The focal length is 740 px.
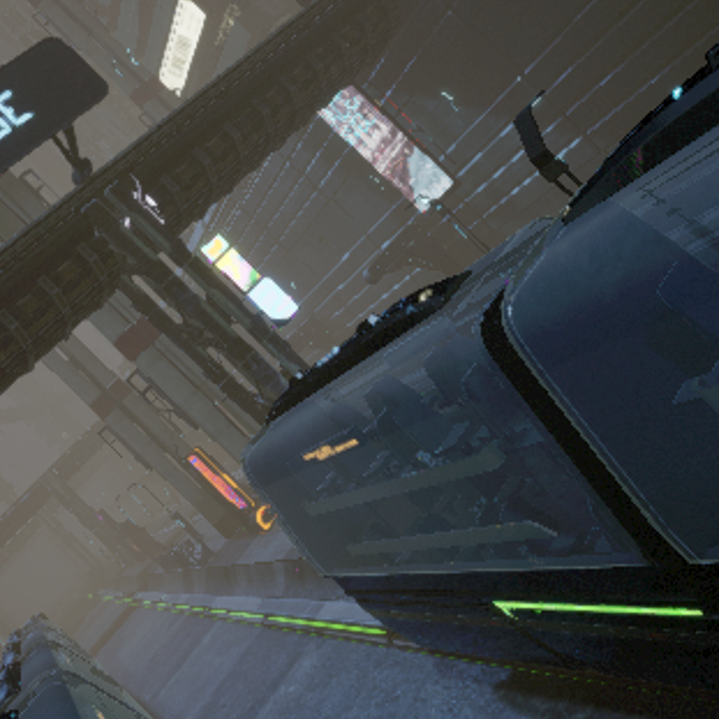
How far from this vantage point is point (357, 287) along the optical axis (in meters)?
38.9

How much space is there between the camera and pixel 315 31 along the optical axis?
23066 mm

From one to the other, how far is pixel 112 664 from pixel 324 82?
37436mm

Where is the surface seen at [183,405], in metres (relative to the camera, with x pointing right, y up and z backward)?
(-7.02, -1.80, -28.32)

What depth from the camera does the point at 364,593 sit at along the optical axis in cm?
1331

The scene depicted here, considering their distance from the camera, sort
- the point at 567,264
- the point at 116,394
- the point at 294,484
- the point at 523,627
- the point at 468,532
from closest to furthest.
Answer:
the point at 567,264 → the point at 468,532 → the point at 523,627 → the point at 294,484 → the point at 116,394

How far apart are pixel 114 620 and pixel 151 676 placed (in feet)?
89.1

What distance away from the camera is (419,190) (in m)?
31.3

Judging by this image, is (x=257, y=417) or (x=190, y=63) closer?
(x=257, y=417)

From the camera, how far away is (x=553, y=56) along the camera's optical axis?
23889 mm

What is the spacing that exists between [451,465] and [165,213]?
45.3 feet

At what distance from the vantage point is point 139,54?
5609 cm

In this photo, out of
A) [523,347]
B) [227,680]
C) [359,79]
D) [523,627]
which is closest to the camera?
[523,347]

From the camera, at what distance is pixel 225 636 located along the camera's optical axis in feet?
96.9

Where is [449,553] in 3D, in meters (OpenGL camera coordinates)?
(1.23, -2.87, -11.39)

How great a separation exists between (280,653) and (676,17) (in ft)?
70.7

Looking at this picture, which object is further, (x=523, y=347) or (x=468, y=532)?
(x=468, y=532)

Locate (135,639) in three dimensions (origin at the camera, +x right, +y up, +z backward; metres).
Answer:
(-14.12, -17.32, -44.78)

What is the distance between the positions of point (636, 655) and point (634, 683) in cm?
271

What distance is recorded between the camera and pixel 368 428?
1337 centimetres

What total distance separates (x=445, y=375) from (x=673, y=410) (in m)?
3.86

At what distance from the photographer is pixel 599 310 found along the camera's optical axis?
7085 mm

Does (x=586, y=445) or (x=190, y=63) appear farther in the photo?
(x=190, y=63)
